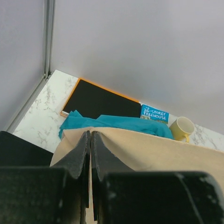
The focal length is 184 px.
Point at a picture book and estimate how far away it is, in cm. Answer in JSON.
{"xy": [154, 113], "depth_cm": 83.9}
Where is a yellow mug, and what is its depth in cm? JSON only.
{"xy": [181, 128], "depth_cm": 76.9}
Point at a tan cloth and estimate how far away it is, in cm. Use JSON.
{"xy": [165, 154], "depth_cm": 19.2}
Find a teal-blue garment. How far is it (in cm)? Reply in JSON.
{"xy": [118, 124], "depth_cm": 72.3}
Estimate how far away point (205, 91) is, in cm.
74.8
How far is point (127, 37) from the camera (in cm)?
67.3
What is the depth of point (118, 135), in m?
0.178
